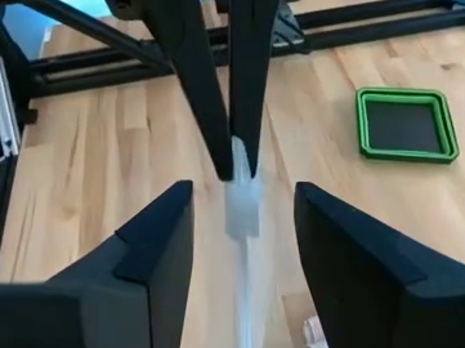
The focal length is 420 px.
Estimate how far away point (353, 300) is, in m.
0.072
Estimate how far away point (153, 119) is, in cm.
60.6
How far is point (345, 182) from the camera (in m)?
0.506
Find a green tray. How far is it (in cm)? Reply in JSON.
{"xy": [405, 123], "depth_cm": 54.3}
